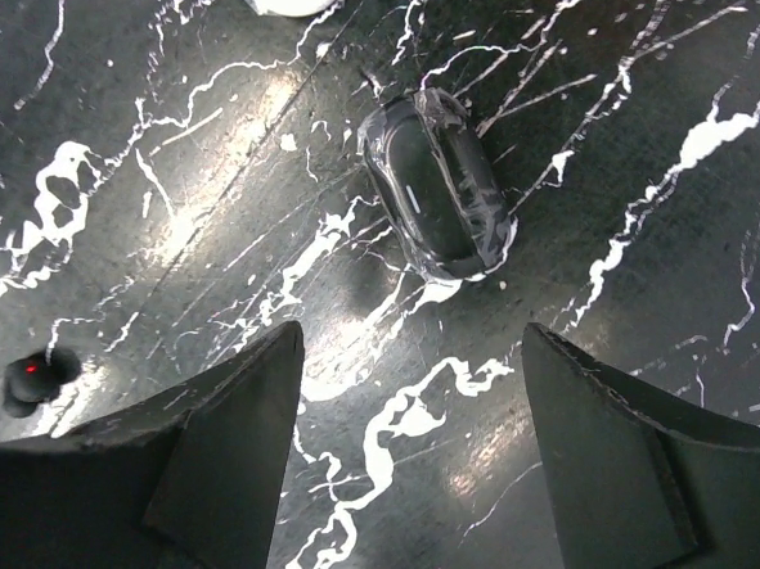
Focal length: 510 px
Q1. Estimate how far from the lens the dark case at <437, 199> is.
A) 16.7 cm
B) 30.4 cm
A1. A

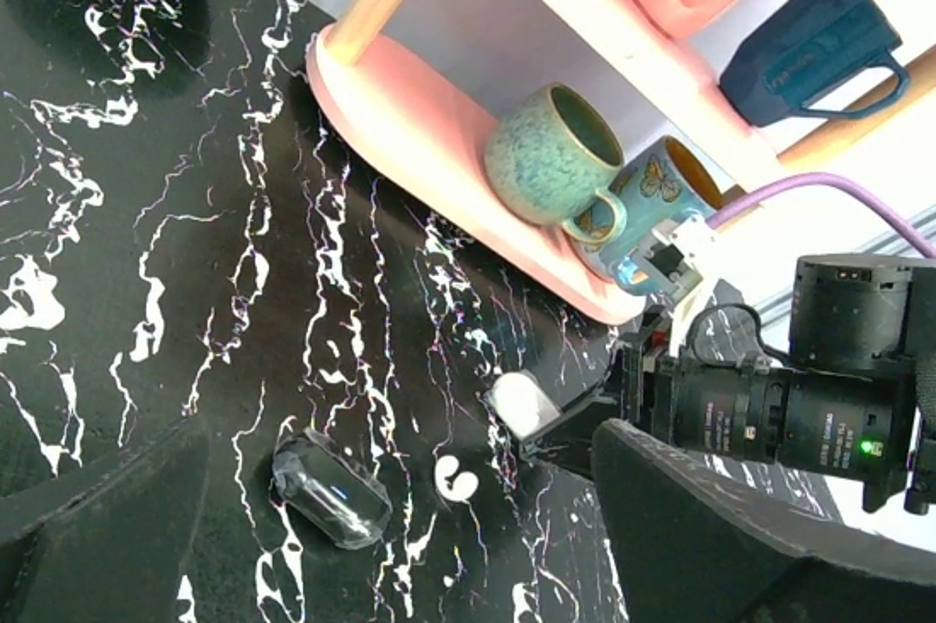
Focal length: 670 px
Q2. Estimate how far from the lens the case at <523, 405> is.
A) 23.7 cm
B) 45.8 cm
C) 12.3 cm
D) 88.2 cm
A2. B

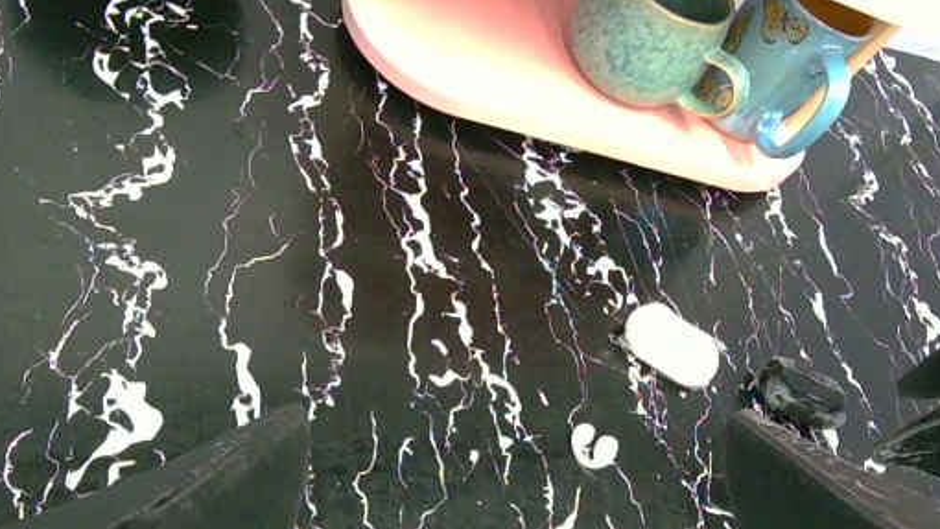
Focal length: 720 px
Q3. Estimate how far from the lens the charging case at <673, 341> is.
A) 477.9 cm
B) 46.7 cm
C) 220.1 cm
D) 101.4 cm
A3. B

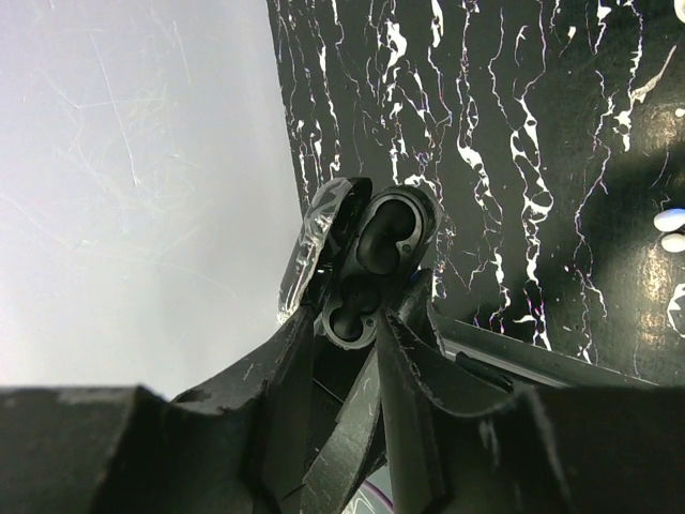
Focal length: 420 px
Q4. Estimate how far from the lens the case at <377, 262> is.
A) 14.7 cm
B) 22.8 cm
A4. A

